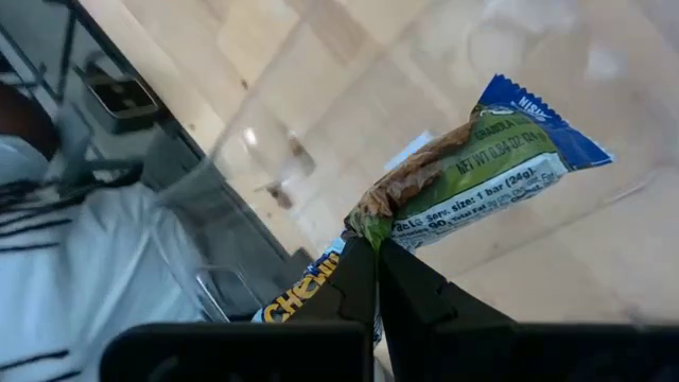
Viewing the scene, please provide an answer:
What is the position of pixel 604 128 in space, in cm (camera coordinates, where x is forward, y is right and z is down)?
(17.3, 13.4, -3.2)

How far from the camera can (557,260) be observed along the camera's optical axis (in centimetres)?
20.7

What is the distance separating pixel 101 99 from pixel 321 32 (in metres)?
0.200

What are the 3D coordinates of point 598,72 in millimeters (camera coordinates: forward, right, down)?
(167, 126, -59)

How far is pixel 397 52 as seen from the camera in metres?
0.210

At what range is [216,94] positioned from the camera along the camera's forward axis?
29.5cm

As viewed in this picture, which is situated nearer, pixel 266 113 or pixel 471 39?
pixel 471 39

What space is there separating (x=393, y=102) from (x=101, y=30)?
0.318 metres

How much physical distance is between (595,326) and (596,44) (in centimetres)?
18.2

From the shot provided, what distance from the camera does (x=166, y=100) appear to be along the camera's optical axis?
0.329m

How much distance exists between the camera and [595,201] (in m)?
0.186

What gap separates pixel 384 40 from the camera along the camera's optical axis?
21.1 cm

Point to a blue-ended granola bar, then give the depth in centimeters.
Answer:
[479,169], 9.5 centimeters

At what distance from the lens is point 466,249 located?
0.764 ft

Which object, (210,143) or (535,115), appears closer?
(535,115)

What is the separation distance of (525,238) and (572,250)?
0.025 metres

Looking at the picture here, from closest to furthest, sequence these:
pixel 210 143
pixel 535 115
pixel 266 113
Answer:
pixel 535 115 → pixel 266 113 → pixel 210 143

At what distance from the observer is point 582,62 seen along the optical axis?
6.63 inches
